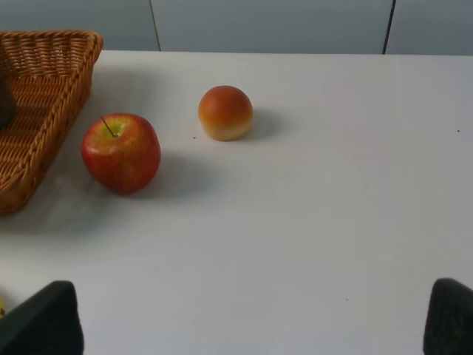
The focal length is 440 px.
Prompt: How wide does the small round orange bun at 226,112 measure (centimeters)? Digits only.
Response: 6.6

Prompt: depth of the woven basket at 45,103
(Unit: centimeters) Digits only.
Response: 58.7

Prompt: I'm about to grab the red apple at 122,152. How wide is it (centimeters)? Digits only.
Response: 8.3

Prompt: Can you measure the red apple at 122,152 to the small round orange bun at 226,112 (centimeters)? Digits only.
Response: 13.5

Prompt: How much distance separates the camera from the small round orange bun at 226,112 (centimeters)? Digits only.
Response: 51.6

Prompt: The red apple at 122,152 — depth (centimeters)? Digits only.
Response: 44.5

